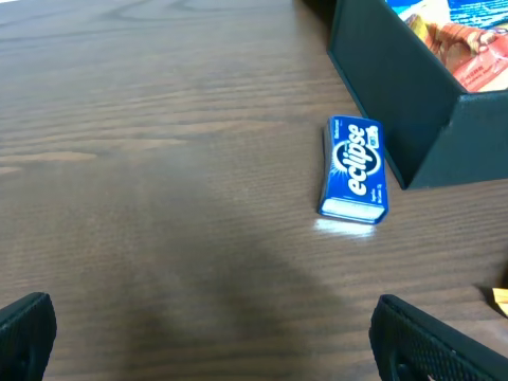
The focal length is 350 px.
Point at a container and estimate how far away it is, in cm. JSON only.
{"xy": [419, 116], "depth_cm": 21.2}
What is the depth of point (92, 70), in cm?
35.8
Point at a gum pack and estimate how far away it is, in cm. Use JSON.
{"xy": [355, 168], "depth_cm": 22.2}
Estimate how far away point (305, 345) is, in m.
0.181
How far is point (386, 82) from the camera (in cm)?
24.6
